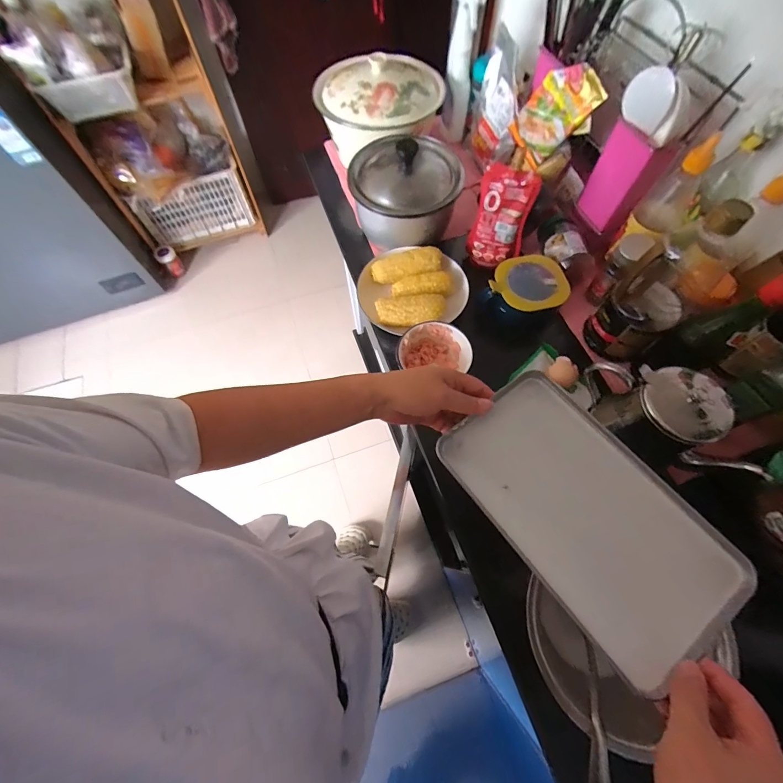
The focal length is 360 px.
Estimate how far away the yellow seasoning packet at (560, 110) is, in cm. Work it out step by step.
Edges: (593, 70), (517, 146)
True size ≈ 18.9 cm
Apparent size = √((593 − 517)² + (146 − 70)²) = 107 px
Depth = focal length × true size ÷ apparent size = 360 × 18.9 ÷ 107 = 63.6 cm
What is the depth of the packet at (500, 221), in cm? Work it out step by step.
Edges: (514, 168), (486, 268)
True size ≈ 18.3 cm
Apparent size = √((514 − 486)² + (268 − 168)²) = 104 px
Depth = focal length × true size ÷ apparent size = 360 × 18.3 ÷ 104 = 63.3 cm
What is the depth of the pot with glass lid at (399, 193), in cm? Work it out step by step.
Edges: (348, 186), (464, 186)
True size ≈ 22.1 cm
Apparent size = 464 − 348 = 116 px
Depth = focal length × true size ÷ apparent size = 360 × 22.1 ÷ 116 = 68.6 cm
